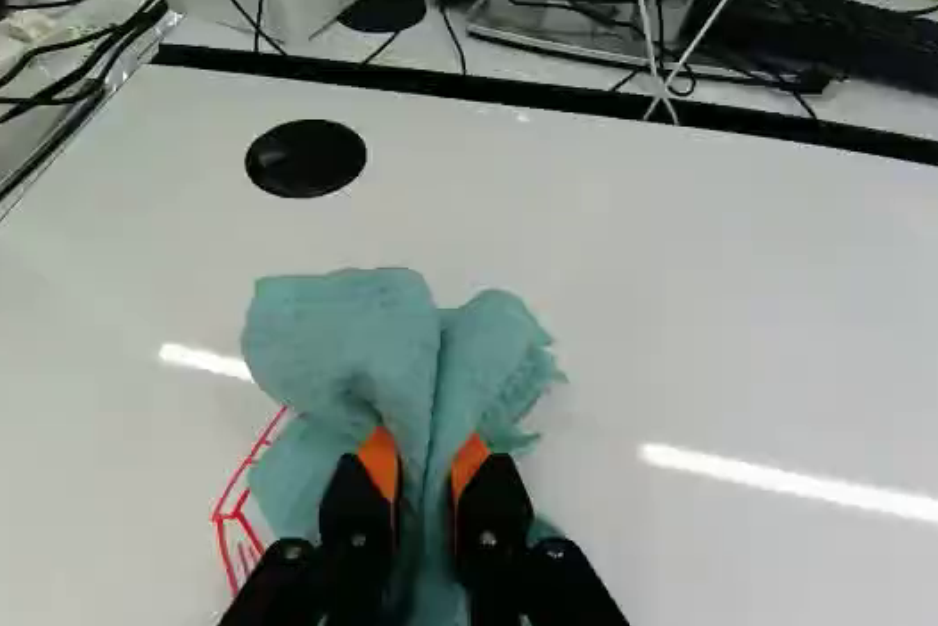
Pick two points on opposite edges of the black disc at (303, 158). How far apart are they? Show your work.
Actual span ≈ 8.5 cm
Endpoints: (246, 158), (366, 158)
Apparent span = 366 - 246 = 120 px
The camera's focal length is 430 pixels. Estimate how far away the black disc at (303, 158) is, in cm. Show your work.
Distance from the camera = focal length * actual span / apparent span = 430 * 8.5 / 120 = 30.5 cm
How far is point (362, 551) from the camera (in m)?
0.123
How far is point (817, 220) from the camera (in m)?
0.291
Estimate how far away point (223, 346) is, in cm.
22.6
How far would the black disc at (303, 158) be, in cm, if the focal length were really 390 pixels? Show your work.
Distance from the camera = focal length * actual span / apparent span = 390 * 8.5 / 120 = 27.6 cm
